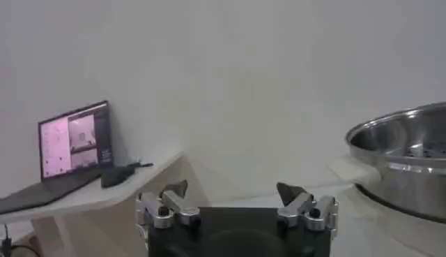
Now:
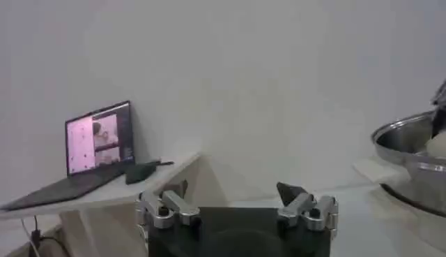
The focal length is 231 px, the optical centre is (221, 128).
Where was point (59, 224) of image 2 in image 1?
[32, 231]
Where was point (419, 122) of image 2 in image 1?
[391, 121]
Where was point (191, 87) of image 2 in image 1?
[172, 87]
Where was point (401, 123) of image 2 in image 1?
[374, 123]
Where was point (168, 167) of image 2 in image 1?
[147, 169]
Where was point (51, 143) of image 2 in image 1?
[23, 145]
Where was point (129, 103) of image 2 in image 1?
[107, 103]
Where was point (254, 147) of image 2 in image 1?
[235, 147]
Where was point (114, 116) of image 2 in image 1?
[91, 116]
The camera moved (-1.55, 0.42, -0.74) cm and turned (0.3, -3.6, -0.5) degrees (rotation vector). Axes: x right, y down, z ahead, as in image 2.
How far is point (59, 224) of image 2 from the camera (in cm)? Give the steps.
Match in image 1: (32, 231)
Lens distortion: small
With the camera's turn undone = (32, 231) rotated by (-0.3, 3.6, 0.5) degrees = (54, 226)
Shift in x = 54 − 59 = -5 px, too small to triangulate
Depth ≈ 114.9 cm
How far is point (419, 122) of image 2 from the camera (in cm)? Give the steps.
Match in image 1: (391, 121)
Lens distortion: small
With the camera's turn undone = (391, 121) rotated by (-0.3, 3.6, 0.5) degrees = (415, 124)
Shift in x = 415 − 419 = -4 px, too small to triangulate
Depth ≈ 42.9 cm
